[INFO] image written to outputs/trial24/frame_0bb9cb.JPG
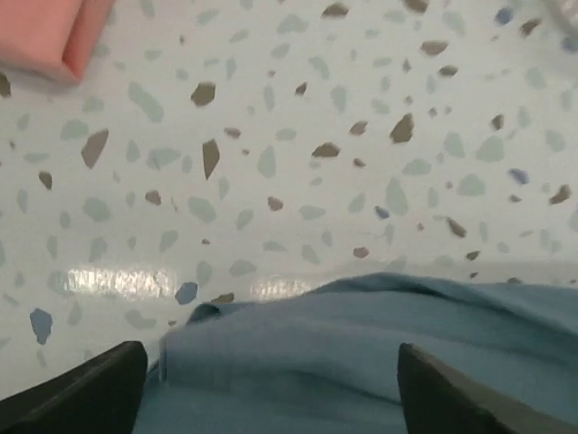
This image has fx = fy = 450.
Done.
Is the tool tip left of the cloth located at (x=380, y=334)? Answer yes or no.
yes
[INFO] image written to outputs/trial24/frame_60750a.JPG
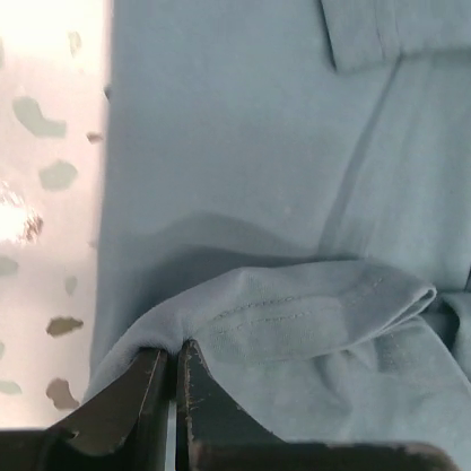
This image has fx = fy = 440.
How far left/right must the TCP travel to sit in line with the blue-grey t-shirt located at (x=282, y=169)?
4.2 centimeters right
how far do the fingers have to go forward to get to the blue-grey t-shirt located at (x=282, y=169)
6.9 centimeters
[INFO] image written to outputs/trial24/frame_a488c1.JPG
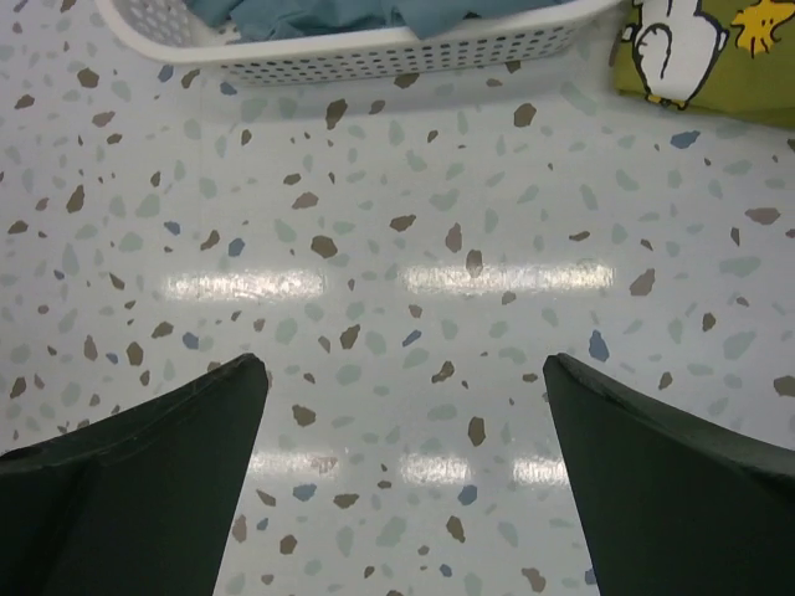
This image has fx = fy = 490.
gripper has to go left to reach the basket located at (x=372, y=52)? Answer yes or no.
yes
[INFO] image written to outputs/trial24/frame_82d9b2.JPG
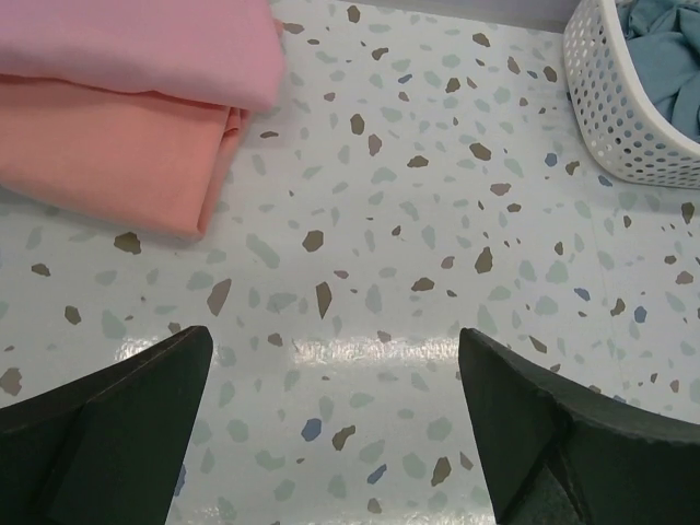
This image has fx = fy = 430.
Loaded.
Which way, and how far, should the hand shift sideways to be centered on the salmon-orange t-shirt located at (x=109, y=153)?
14.5 centimeters left
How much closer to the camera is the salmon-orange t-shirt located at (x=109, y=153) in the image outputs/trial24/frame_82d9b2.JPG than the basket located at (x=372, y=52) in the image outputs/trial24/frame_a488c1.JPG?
4.3 centimeters
